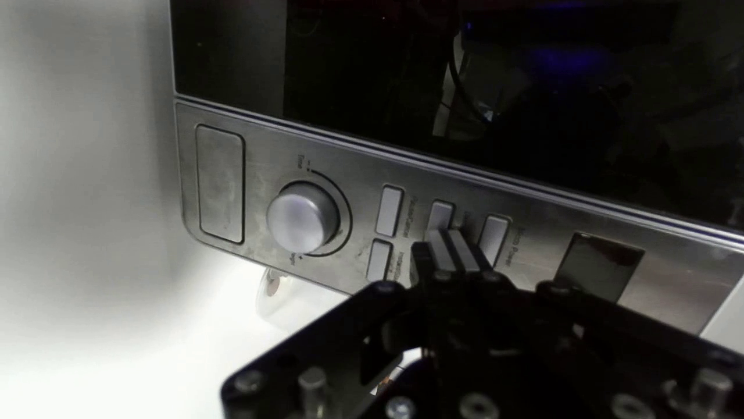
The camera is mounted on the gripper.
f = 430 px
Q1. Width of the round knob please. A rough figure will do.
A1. About 34 mm

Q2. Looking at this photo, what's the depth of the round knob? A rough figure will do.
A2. About 190 mm

